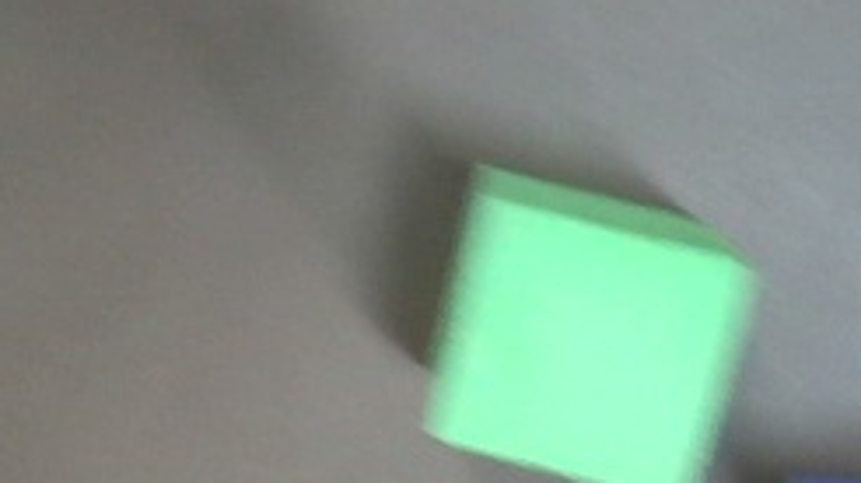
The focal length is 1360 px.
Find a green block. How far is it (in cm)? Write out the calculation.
Position in the image: (593, 313)
Endpoints: (447, 304), (733, 374)
Apparent span = sqrt((733 - 447)**2 + (374 - 304)**2) = 294 px
True span ~ 6.6 cm
Distance = focal length * true span / apparent span = 1360 * 6.6 / 294 = 30.5 cm
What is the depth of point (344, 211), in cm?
36.9
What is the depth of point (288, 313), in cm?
37.2
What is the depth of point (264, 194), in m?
0.370
